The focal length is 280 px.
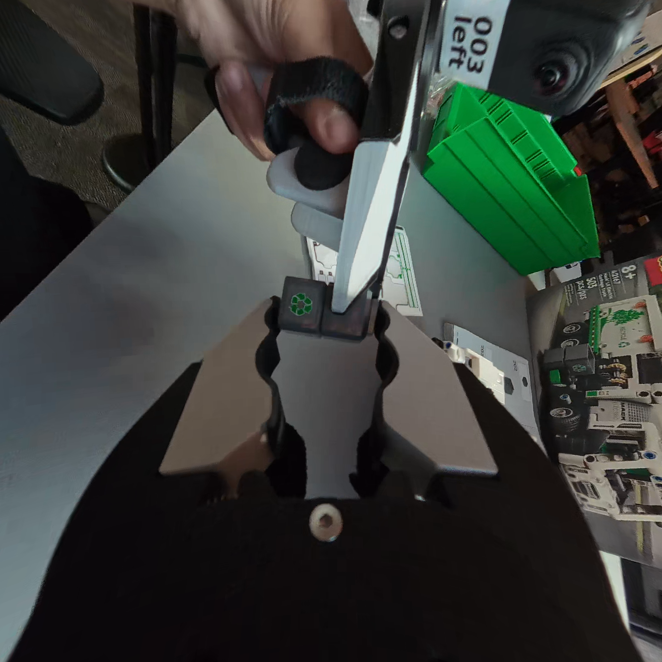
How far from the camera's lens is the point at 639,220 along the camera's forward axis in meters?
3.61

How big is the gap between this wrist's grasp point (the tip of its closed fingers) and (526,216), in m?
0.40

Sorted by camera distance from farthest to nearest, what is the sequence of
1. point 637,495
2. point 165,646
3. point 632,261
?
point 632,261 → point 637,495 → point 165,646

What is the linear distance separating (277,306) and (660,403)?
44.0 cm

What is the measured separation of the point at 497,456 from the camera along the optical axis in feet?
0.21

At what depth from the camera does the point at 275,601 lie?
0.04m

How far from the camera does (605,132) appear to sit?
162.06 inches

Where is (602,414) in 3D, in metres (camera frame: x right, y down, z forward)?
(0.337, 0.103, 0.345)

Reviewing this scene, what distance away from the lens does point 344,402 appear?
0.790ft

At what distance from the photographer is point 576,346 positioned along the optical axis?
393mm

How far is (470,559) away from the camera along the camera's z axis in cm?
4.5

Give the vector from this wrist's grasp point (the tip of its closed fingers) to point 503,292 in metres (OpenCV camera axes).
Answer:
(0.277, -0.046, 0.291)

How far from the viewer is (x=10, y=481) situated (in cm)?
13.3

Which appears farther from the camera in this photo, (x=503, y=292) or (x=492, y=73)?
(x=503, y=292)

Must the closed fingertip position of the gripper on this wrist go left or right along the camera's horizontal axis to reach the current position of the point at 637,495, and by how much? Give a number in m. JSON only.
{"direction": "right", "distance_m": 0.331}

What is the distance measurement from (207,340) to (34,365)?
3.38 inches

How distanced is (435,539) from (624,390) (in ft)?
1.46

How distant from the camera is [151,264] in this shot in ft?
0.62

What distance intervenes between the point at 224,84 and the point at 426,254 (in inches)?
11.19

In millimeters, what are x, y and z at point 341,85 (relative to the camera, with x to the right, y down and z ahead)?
(4, -93, 105)

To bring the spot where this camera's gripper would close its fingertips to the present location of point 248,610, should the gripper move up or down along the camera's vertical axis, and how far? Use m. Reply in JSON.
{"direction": "down", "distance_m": 0.056}

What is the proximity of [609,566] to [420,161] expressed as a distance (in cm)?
64.7

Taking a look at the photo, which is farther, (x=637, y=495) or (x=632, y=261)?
(x=632, y=261)

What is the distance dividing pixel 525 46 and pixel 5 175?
0.28 meters

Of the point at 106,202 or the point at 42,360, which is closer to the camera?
the point at 42,360

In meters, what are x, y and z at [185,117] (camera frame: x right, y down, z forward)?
(-0.550, -0.807, 1.049)

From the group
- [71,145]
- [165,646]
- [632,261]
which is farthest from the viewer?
[71,145]
